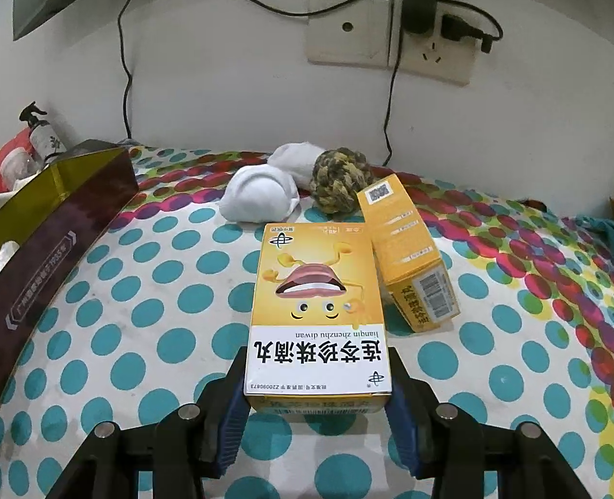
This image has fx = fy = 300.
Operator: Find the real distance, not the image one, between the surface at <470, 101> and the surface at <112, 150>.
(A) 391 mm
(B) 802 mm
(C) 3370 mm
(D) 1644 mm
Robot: A
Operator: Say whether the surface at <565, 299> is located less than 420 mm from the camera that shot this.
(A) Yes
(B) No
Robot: A
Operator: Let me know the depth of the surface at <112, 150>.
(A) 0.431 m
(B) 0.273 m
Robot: B
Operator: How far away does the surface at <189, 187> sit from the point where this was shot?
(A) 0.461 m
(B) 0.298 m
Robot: B
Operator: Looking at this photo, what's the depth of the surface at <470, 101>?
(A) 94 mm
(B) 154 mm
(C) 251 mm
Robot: C
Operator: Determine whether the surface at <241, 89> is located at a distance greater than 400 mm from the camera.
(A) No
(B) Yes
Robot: A
